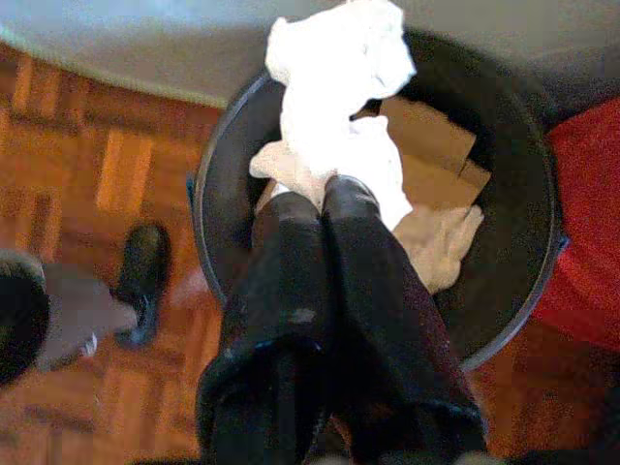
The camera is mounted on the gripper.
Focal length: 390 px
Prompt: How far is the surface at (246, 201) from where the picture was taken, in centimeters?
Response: In camera coordinates, the surface at (246, 201) has a depth of 40.3cm.

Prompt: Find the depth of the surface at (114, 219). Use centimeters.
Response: The estimated depth of the surface at (114, 219) from the camera is 61.6cm.

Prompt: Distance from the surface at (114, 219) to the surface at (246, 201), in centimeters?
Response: The vector from the surface at (246, 201) to the surface at (114, 219) has a length of 32.2cm.

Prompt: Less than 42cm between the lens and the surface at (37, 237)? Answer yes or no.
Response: No

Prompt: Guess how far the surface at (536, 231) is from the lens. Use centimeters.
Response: In this image, the depth of the surface at (536, 231) is roughly 31.9cm.

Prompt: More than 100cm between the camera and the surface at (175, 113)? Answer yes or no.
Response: No

